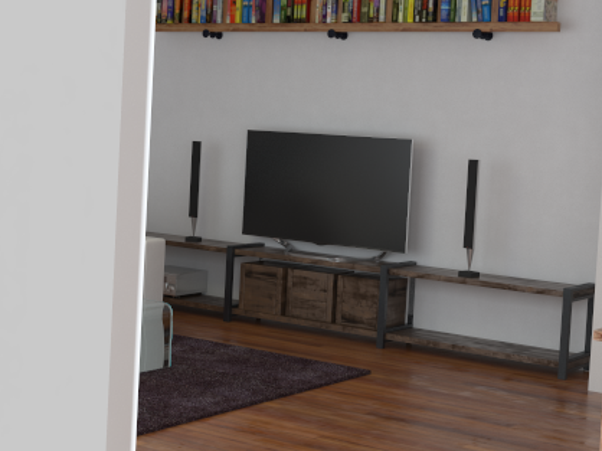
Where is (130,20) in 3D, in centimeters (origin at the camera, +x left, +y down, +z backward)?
(38, -46, -285)

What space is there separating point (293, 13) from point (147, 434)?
3720 mm

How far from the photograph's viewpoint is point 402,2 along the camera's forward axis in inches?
310

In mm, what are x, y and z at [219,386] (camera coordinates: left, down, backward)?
(405, 798, -6335)

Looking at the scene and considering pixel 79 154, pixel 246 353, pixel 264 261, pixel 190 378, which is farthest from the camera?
pixel 264 261

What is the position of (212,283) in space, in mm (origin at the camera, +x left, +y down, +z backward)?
(623, 404, -8953)

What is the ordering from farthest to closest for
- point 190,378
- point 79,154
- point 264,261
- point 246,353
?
point 264,261 > point 246,353 > point 190,378 > point 79,154

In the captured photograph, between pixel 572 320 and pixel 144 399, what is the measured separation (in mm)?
2806

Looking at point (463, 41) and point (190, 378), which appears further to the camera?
point (463, 41)

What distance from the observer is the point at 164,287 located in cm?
871

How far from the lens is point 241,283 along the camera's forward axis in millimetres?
8404

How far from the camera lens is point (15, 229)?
10.00ft

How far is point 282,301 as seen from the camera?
8266mm

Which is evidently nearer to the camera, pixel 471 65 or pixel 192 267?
pixel 471 65

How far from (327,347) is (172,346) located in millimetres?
979

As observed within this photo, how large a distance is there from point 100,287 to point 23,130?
0.44 meters

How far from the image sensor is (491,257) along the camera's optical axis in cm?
781

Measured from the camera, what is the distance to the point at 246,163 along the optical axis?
8.51m

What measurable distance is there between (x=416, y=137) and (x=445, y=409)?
7.50 ft

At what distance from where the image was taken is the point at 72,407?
9.74 feet

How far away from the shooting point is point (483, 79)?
7785 millimetres

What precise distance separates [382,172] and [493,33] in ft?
3.50

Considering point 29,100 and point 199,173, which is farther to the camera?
point 199,173
